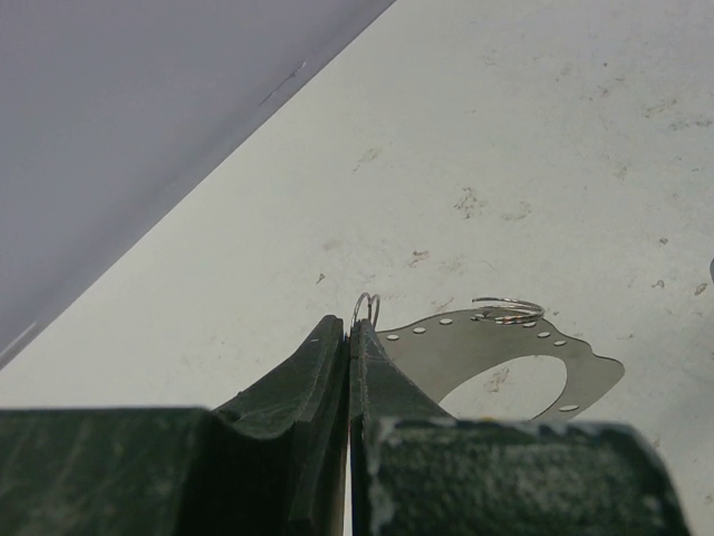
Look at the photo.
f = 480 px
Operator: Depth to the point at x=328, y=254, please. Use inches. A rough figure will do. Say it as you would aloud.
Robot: Nineteen inches.
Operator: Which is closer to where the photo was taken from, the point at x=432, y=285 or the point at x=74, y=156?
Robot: The point at x=432, y=285.
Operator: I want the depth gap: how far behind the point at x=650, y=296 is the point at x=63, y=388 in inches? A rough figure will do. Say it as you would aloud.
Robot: Eight inches.
